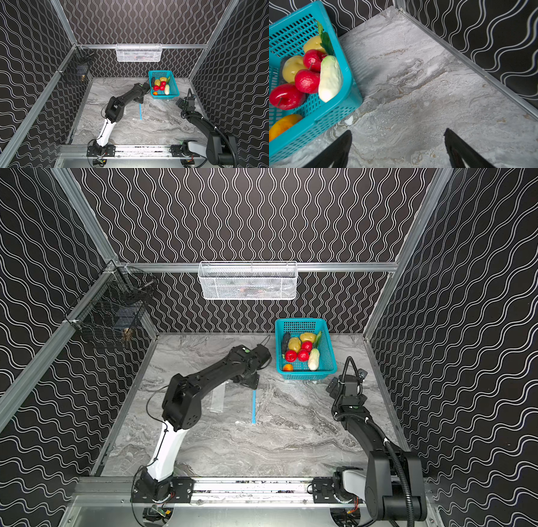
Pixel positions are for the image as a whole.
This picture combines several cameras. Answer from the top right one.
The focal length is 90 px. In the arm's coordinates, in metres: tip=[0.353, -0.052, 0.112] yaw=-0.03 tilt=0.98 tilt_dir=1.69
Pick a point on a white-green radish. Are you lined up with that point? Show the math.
White-green radish: at (331, 78)
Going straight down, the gripper lands at: (408, 135)
Error right in the image ≈ -0.169 m
Error up in the image ≈ 0.110 m
Image right, in the arm's axes = (cos(yaw), sin(yaw)) = (cos(-0.03), sin(-0.03)) = (1.000, -0.030)
Image up, in the arm's axes = (-sin(yaw), cos(yaw)) = (0.030, 1.000)
Move = error right × image right + error up × image up = -0.169 × (1.000, -0.030) + 0.110 × (0.030, 1.000) = (-0.166, 0.115) m
New position = tip + move = (0.353, -0.052) + (-0.166, 0.115) = (0.187, 0.063) m
Length of the move = √((-0.166)² + 0.115²) = 0.202 m
Lined up (within 0.02 m)? 0.202 ≥ 0.02, so no
